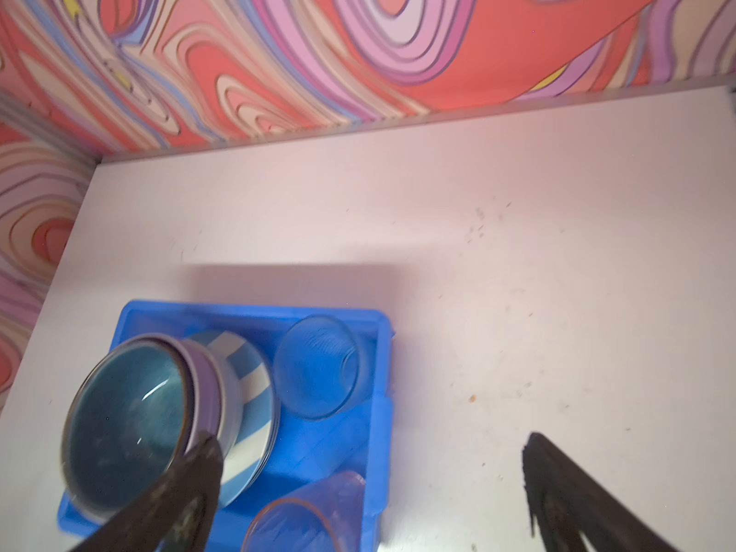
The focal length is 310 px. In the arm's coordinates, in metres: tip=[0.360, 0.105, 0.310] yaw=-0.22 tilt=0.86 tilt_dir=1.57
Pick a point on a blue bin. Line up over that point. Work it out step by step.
Blue bin: pixel (345, 441)
Where the gripper would land: (434, 414)
Gap right in the picture: about -0.108 m
Gap up in the picture: about -0.028 m
Picture right, in the arm's axes = (cos(yaw), sin(yaw)) = (cos(-0.22), sin(-0.22)) = (0.976, -0.218)
Picture up, in the arm's axes = (-sin(yaw), cos(yaw)) = (0.218, 0.976)
Move = gap right * picture right + gap up * picture up = -0.108 * (0.976, -0.218) + (-0.028) * (0.218, 0.976) = (-0.112, -0.004) m
Target = tip + move = (0.360, 0.105) + (-0.112, -0.004) = (0.248, 0.101) m
Distance to move = sqrt((-0.112)^2 + (-0.004)^2) = 0.112 m
Lined up to begin with (within 0.02 m)? 0.112 >= 0.02, so no
